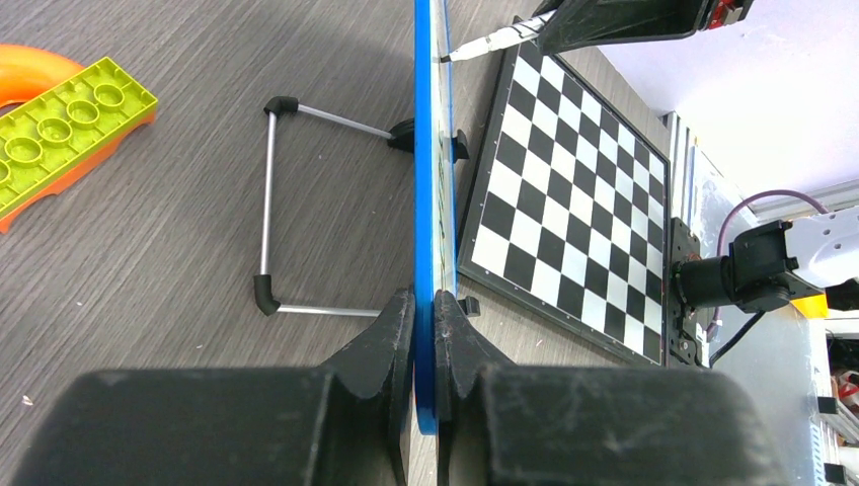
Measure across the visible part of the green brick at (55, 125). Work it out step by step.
Real size ≈ 3.6 cm
Edges: (36, 98), (80, 162)
Size in the image = √((80 − 36)² + (162 − 98)²) = 78 px
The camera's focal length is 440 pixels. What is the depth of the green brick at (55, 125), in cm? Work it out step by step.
Distance = focal length × real size ÷ size in the image = 440 × 3.6 ÷ 78 = 20.3 cm
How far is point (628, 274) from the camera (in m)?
0.496
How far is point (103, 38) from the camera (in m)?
0.260
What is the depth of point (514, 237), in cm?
39.9
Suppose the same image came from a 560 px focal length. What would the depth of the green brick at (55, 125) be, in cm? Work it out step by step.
Distance = focal length × real size ÷ size in the image = 560 × 3.6 ÷ 78 = 25.8 cm
